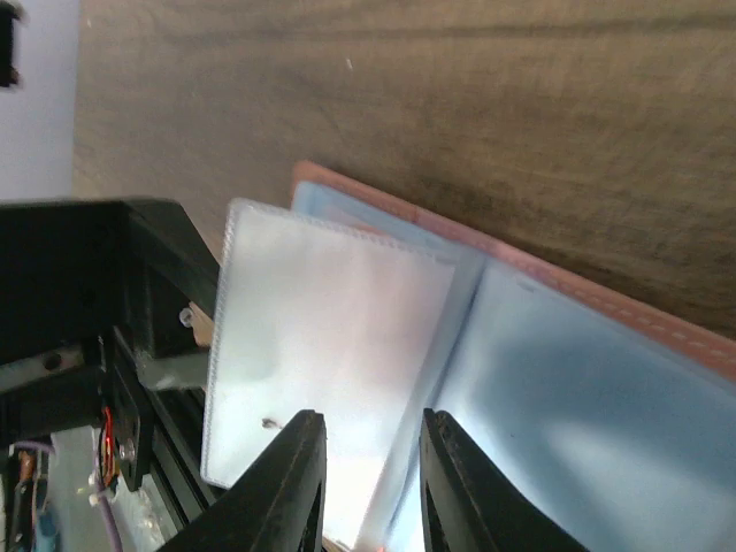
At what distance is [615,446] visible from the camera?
8.2 cm

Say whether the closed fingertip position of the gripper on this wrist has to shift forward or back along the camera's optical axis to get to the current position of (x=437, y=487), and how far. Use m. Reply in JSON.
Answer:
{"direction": "back", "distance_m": 0.017}

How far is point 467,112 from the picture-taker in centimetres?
11.7

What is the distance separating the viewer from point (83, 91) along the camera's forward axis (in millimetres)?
463

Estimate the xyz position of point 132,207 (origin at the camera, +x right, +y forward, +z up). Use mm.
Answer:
(-77, 147, 23)

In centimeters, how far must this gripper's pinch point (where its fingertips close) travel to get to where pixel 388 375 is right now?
2.4

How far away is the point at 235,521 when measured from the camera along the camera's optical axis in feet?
0.177

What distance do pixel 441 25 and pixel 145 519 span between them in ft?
1.096

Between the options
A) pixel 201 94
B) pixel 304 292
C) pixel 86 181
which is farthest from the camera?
pixel 86 181

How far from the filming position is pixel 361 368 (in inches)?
4.67

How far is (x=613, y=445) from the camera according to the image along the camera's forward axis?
8.3cm

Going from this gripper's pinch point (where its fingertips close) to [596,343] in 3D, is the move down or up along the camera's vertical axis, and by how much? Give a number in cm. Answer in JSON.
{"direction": "up", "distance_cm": 2.2}

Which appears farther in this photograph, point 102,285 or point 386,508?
point 102,285

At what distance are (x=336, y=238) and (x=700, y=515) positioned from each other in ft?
0.283

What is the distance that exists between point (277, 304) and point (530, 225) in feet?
0.212

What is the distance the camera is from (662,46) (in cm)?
8.4

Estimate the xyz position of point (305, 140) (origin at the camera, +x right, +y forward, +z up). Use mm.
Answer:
(-23, 171, 51)

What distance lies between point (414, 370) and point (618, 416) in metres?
0.048

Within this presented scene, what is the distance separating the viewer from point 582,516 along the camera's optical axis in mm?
86

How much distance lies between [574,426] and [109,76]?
444mm

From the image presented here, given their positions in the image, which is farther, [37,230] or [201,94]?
[201,94]

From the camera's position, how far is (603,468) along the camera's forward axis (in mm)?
84

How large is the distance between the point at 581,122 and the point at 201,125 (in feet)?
0.672

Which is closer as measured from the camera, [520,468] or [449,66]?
[520,468]

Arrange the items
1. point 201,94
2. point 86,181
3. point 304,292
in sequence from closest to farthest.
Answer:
point 304,292 < point 201,94 < point 86,181

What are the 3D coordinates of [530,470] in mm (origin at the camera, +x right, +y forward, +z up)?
(35, 94, -41)

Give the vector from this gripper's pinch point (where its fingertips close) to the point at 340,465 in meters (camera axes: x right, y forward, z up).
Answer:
(-0.009, 0.032, -0.020)
